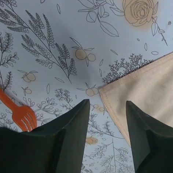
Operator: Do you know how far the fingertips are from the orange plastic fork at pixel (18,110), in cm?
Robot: 10.5
